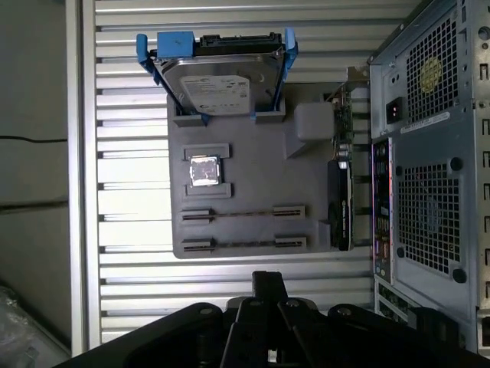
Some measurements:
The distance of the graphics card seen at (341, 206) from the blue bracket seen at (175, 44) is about 21 cm.
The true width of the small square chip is 3 cm.
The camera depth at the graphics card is 30 cm.
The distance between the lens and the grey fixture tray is 37 cm.
